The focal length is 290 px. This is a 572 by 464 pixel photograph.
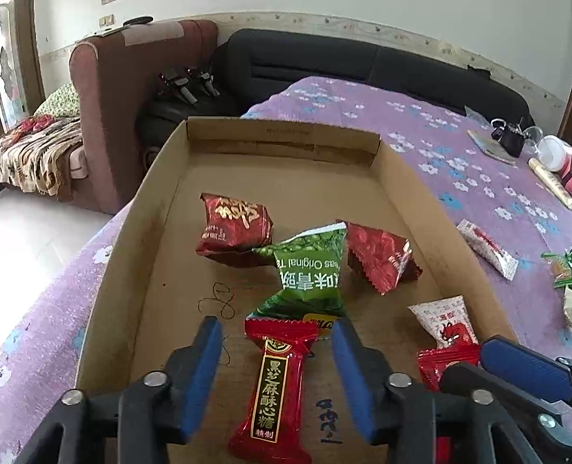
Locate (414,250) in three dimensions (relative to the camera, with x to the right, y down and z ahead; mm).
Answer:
(100, 14, 210)

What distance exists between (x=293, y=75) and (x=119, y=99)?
87.4 cm

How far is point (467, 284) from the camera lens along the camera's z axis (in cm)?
15.9

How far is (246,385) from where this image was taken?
0.396 ft

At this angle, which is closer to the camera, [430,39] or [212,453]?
[212,453]

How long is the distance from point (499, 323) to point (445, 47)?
178.2 centimetres

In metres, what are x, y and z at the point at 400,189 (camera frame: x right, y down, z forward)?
(0.103, -0.040, 0.247)

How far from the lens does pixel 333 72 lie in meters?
1.330

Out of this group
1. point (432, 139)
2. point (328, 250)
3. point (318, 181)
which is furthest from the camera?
point (432, 139)

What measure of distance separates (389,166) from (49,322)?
1.005 feet

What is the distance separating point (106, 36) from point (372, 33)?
135.9 cm

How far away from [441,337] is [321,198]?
152mm

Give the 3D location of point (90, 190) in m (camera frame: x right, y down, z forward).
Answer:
(-0.977, -0.223, 1.211)

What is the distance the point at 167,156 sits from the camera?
0.692 ft

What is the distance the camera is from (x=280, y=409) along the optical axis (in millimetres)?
99

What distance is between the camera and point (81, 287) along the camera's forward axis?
0.150 metres

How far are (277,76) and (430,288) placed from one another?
149.3 cm

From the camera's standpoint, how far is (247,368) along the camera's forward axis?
12.7 cm

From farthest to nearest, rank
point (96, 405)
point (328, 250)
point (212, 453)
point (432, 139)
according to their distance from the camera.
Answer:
point (432, 139) > point (328, 250) > point (212, 453) > point (96, 405)

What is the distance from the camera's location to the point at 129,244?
14.2 centimetres

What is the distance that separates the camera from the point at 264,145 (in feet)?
0.925

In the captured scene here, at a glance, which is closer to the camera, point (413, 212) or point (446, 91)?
point (413, 212)
